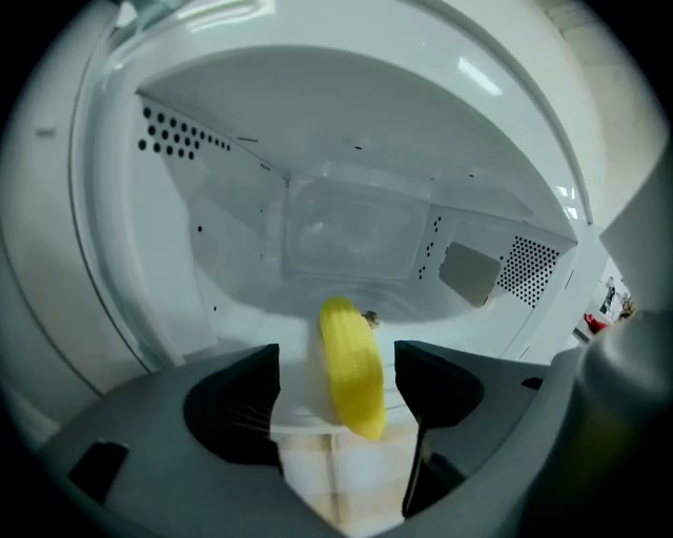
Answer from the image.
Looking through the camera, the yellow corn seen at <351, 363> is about 125 mm away.
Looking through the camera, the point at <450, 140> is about 84 mm away.
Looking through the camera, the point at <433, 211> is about 278 mm away.
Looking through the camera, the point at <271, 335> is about 169 mm away.
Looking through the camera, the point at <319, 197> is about 263 mm away.
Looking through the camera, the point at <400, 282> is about 315 mm away.
